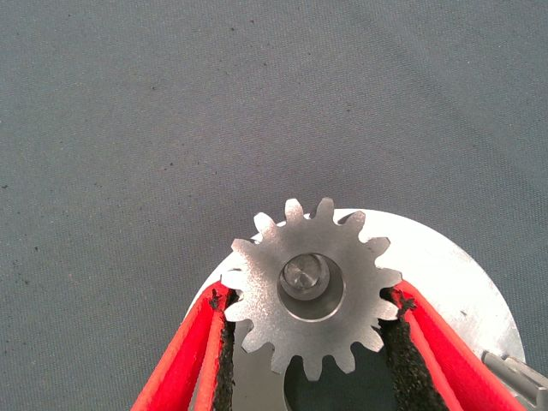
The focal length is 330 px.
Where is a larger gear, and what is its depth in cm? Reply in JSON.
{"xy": [301, 256], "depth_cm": 8.0}
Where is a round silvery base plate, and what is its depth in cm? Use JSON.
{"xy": [431, 261], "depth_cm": 12.8}
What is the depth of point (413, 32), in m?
0.135
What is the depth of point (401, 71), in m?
0.135
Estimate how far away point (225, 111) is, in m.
0.133
